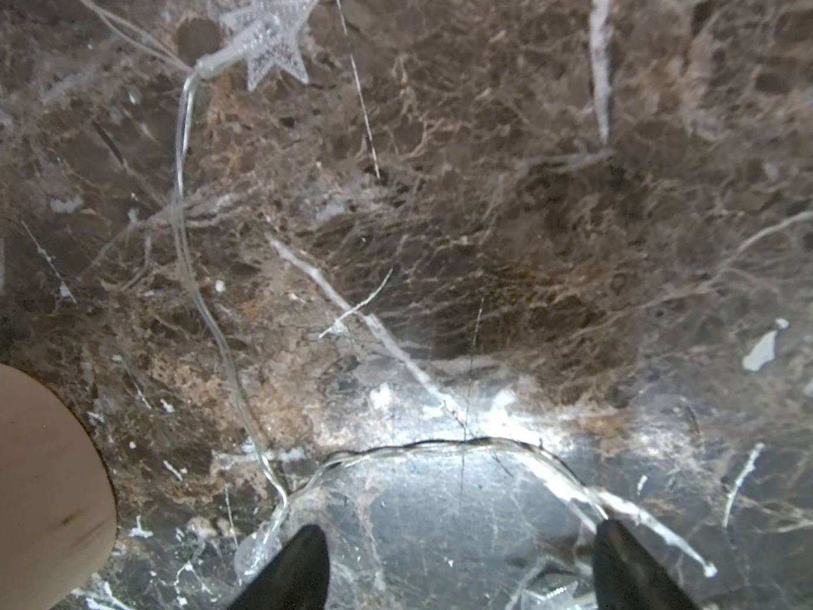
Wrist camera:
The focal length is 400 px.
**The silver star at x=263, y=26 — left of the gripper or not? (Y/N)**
Y

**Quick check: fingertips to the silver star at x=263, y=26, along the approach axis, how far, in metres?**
about 0.077 metres

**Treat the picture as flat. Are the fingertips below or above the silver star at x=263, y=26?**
below

